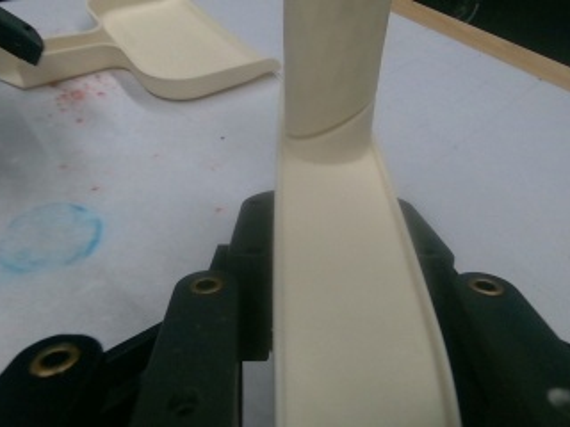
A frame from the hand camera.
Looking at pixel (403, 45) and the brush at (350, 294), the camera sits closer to the brush at (350, 294).
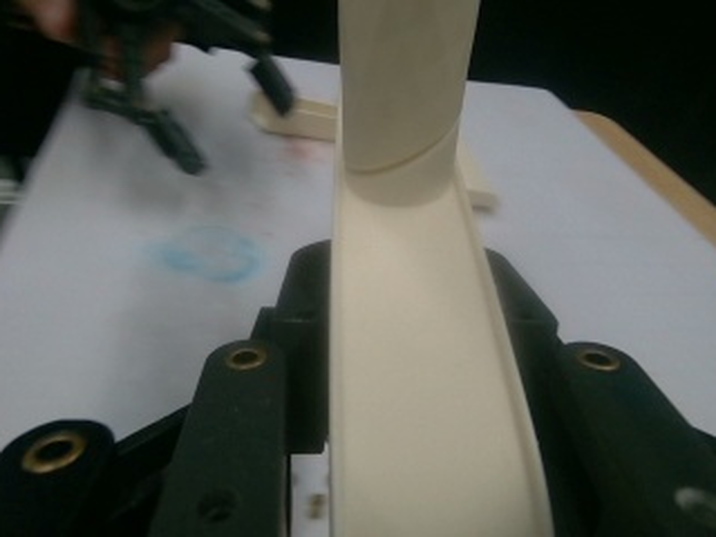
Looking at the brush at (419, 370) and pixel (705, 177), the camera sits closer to the brush at (419, 370).
